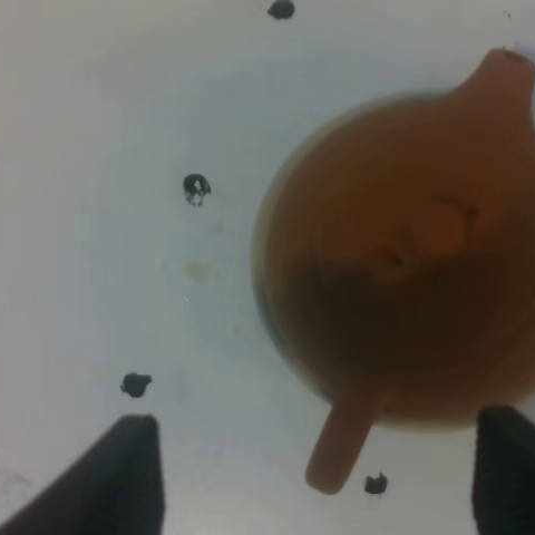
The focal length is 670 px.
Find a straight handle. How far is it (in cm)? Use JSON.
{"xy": [340, 447], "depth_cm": 16.8}
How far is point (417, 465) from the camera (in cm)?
22.1
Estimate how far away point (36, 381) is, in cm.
23.8
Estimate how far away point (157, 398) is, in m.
0.23
